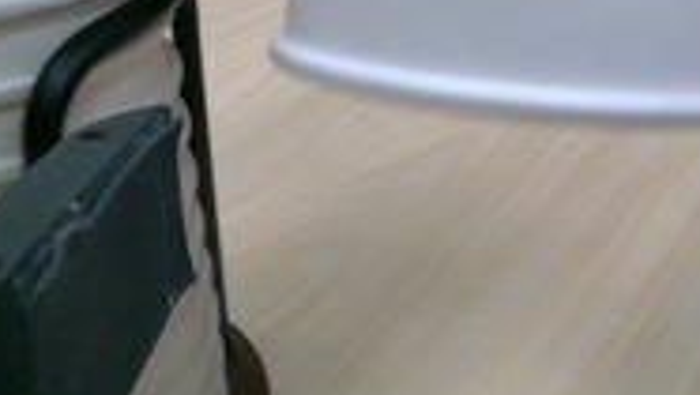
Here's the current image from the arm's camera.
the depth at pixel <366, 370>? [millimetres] That's 254 millimetres.
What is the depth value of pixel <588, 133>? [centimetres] I'd say 37.8 centimetres.
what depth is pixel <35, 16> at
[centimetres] 13.5 centimetres from the camera.
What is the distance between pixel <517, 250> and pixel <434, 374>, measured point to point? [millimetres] The distance is about 72 millimetres.
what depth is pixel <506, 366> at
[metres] The camera is 0.255 metres from pixel <506, 366>.
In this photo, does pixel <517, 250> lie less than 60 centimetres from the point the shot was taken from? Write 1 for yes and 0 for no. 1
